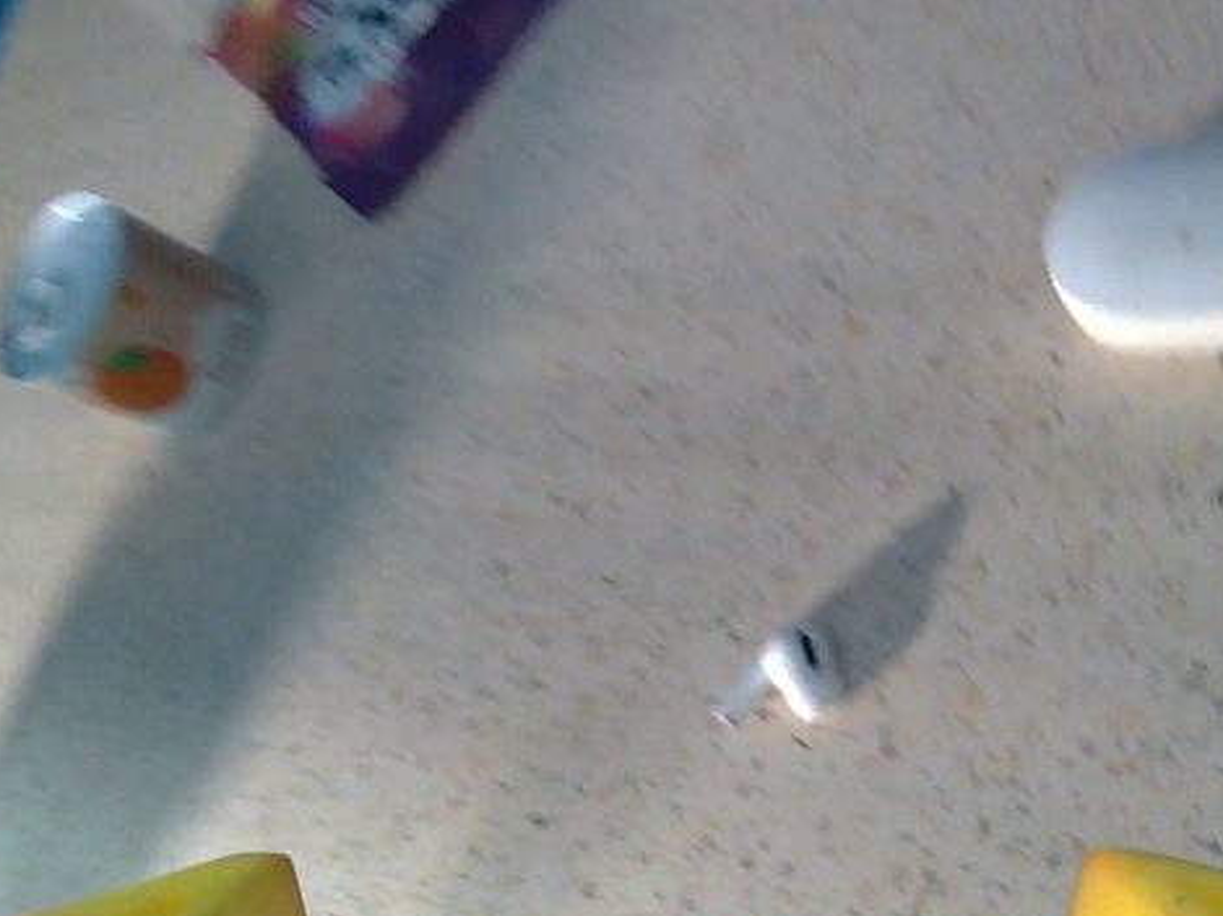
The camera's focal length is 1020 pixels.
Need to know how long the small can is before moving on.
about 10 cm
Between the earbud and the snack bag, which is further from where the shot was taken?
the snack bag
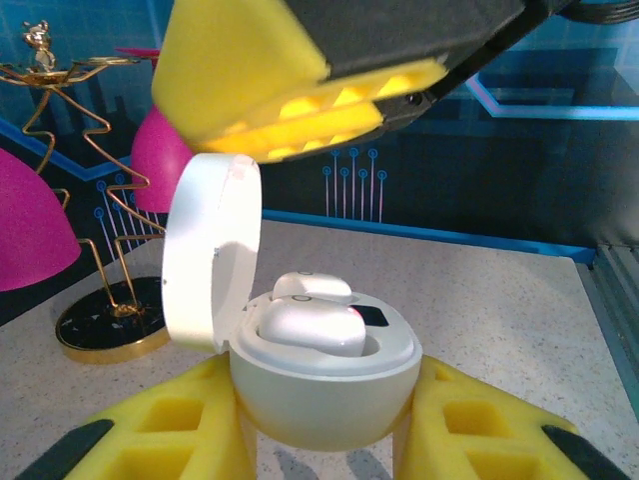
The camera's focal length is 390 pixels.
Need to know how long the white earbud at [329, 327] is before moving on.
about 2 cm
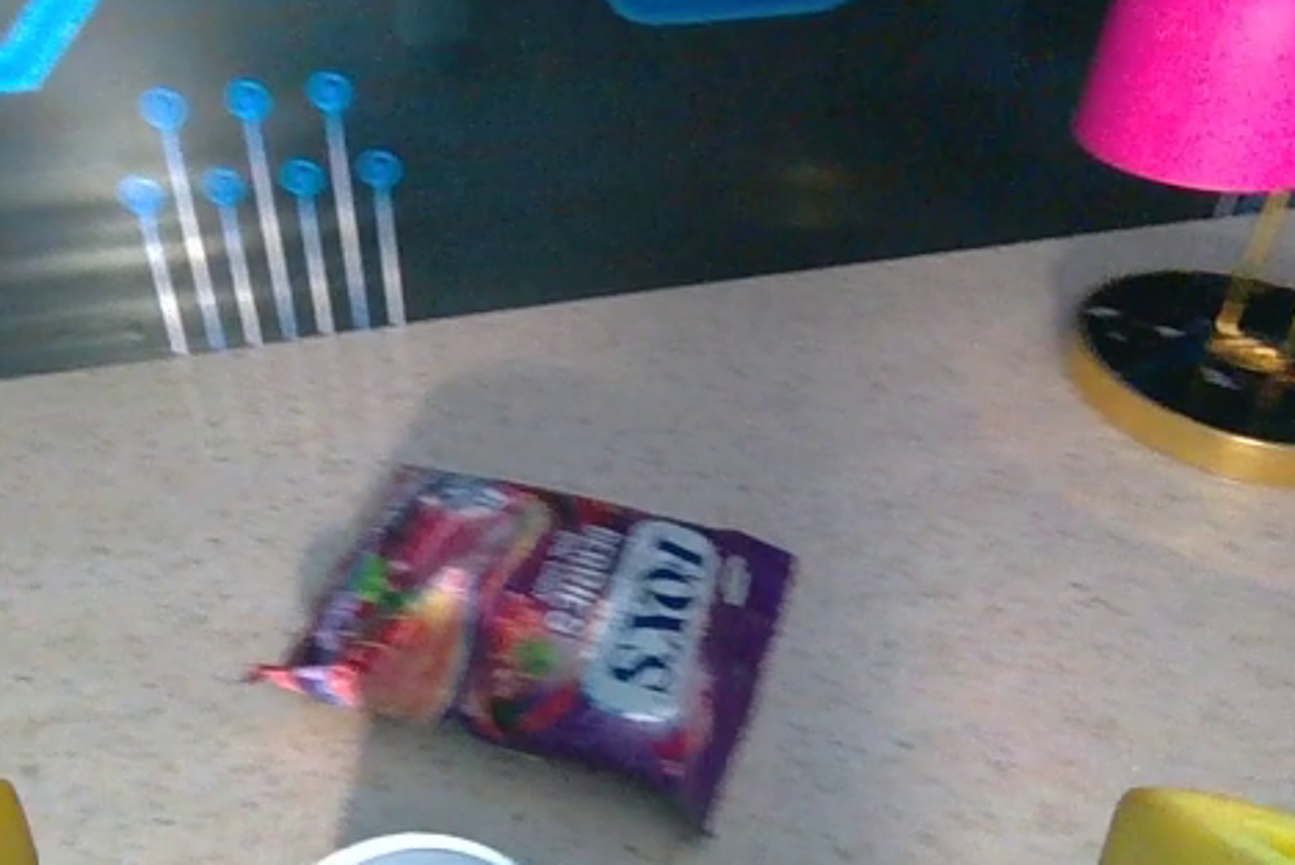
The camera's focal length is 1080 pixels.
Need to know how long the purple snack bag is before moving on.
about 15 cm
